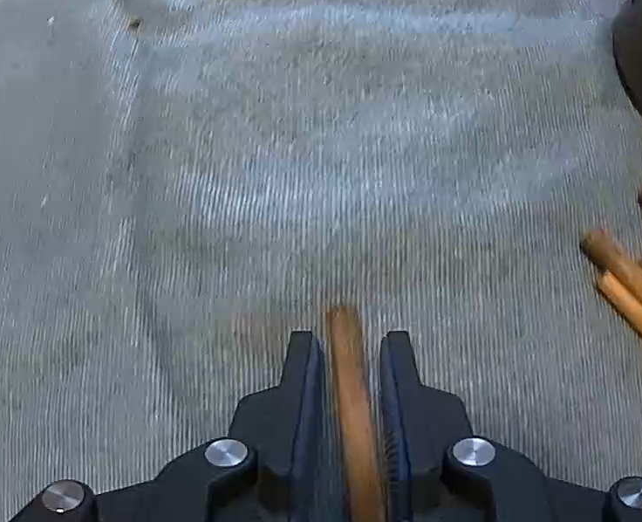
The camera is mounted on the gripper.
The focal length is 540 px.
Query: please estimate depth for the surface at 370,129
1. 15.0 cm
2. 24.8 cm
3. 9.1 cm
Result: 1
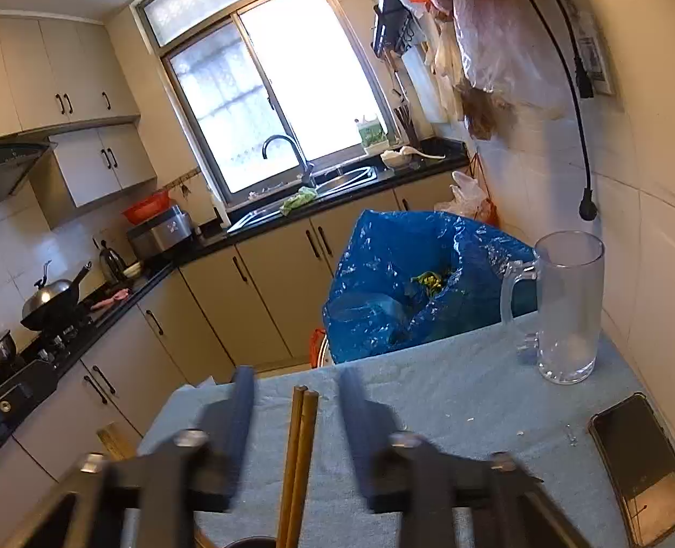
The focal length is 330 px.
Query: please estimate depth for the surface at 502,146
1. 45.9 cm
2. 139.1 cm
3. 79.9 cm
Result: 3
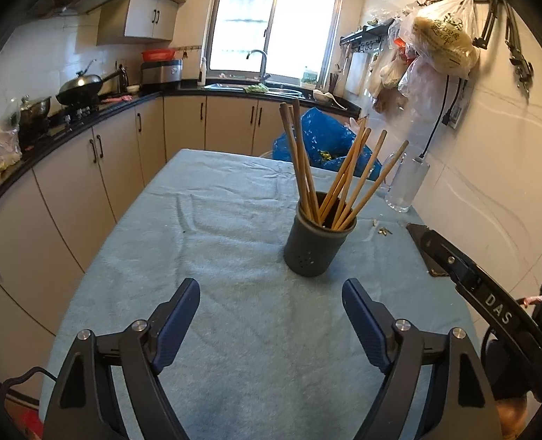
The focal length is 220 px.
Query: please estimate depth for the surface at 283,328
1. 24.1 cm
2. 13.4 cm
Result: 1
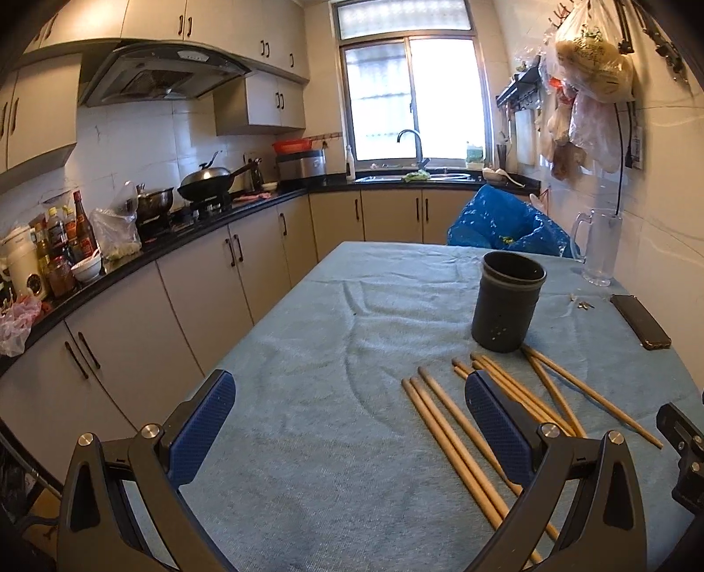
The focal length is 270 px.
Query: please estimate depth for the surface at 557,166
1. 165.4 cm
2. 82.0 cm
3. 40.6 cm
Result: 2
